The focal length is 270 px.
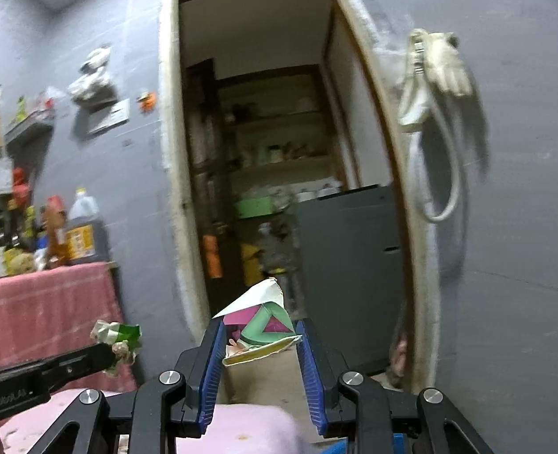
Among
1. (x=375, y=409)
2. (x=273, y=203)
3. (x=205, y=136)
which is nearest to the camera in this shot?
(x=375, y=409)

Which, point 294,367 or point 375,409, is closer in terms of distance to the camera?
point 375,409

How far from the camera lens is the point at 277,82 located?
81.86 inches

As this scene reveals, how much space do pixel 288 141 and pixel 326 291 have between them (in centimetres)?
134.7

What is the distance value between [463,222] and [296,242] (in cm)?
68.2

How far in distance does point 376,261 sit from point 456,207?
47.2 cm

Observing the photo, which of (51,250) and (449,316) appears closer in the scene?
(51,250)

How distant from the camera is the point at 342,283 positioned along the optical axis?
109.6 cm

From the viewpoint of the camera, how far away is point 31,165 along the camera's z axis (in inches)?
29.98

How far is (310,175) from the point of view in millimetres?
2051

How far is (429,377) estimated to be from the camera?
71.5 centimetres

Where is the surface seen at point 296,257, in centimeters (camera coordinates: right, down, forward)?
(7.8, 13.5, 120.4)

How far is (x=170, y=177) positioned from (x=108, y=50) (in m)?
0.674

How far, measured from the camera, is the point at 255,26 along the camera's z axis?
4.783 ft

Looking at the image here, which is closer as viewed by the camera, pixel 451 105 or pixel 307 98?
pixel 451 105

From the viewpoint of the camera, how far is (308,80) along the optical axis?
2057 mm

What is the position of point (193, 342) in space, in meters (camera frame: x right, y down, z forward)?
(-0.257, 0.346, 0.739)

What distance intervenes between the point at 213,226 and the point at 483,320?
1.428 metres

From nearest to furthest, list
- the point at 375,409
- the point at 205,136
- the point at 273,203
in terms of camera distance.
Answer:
1. the point at 375,409
2. the point at 205,136
3. the point at 273,203

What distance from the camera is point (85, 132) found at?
2.485ft

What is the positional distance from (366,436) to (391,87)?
917 mm

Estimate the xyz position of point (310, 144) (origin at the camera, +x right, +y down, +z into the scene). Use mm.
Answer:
(251, -643, 2050)

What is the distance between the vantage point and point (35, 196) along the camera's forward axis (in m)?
0.758
